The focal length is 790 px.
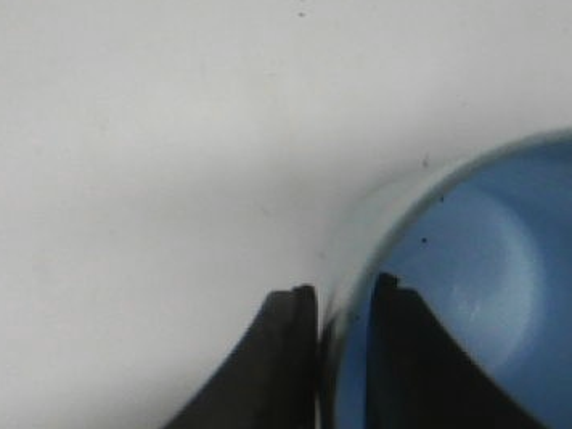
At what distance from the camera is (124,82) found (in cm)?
19.1

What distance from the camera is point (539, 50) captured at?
0.632 feet

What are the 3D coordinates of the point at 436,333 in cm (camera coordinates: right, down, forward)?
(2.0, 1.6, 10.3)

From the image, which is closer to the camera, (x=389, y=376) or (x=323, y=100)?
(x=389, y=376)

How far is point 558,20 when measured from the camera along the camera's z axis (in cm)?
19.3

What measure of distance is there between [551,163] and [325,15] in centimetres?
6.7

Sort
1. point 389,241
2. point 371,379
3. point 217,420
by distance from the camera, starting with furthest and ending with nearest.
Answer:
point 389,241 > point 371,379 > point 217,420

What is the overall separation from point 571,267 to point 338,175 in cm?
5.8

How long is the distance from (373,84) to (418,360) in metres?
0.109

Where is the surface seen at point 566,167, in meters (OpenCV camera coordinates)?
(0.060, -0.010, 0.164)

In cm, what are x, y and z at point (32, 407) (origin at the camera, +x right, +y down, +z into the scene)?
(-5.7, 4.3, 18.7)

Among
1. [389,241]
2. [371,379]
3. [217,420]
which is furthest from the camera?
[389,241]

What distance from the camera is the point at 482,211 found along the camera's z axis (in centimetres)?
18.1

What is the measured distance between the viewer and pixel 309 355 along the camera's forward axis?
105 millimetres

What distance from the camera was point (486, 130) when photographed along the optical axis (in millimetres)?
192

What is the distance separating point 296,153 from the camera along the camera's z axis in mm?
191

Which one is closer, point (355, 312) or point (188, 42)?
point (355, 312)

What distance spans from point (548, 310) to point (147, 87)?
10.8 centimetres

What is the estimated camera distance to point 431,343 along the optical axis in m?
0.099

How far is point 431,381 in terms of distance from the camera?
3.48 inches

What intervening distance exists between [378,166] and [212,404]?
0.114 m

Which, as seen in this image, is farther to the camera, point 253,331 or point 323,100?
point 323,100

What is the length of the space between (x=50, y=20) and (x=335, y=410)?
4.87 inches
